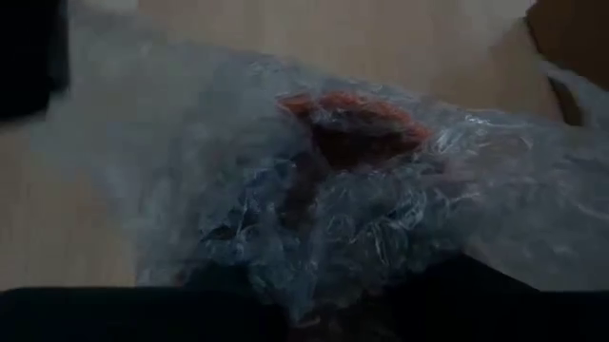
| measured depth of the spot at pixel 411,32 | 24 cm |
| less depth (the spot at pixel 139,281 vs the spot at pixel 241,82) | the spot at pixel 139,281 |
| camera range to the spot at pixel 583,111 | 21 cm |
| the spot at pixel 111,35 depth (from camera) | 21 cm |
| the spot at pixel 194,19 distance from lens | 23 cm |
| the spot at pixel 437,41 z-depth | 24 cm |
